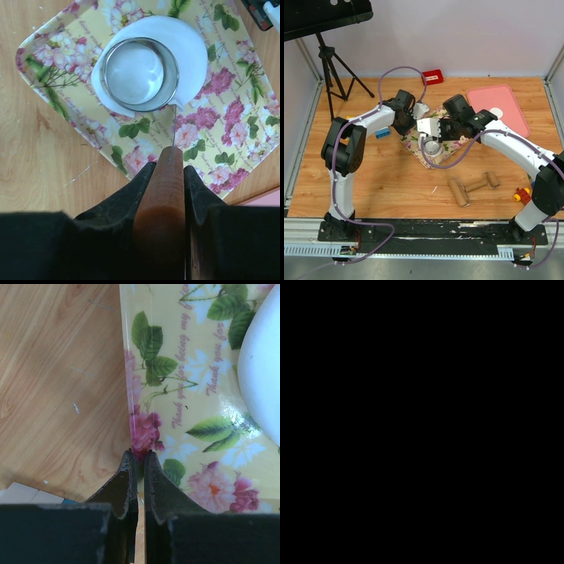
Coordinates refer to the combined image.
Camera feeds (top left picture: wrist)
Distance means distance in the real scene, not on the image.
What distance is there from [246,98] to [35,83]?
247 mm

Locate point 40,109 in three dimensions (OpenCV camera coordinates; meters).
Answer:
(-0.092, -0.029, 0.255)

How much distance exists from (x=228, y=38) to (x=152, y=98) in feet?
0.388

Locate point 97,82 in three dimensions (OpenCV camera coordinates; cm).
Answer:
(-4.1, -5.7, 25.6)

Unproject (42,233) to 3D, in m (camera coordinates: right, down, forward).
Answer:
(-0.014, 0.014, 0.040)

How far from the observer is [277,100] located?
320 mm

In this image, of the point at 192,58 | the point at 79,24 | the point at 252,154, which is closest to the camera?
the point at 79,24

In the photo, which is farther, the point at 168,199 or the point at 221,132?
the point at 221,132

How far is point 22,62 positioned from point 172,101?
14.9cm

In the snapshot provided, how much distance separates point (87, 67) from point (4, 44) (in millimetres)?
68

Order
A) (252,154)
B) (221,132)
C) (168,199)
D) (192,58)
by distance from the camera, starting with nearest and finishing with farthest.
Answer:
(168,199) → (192,58) → (221,132) → (252,154)

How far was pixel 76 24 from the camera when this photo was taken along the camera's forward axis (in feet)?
0.778

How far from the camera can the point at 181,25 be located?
9.90 inches

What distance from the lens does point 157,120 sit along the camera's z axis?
290 millimetres

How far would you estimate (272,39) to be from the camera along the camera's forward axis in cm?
30.4

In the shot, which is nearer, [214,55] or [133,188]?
[133,188]

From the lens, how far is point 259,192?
15.44 inches

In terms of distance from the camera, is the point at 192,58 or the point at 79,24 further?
the point at 192,58

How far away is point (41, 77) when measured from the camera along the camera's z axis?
245mm

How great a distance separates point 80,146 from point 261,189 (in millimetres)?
296

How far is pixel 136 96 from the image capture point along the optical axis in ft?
0.879

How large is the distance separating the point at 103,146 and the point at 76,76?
0.252 feet

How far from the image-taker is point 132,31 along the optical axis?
0.245 metres
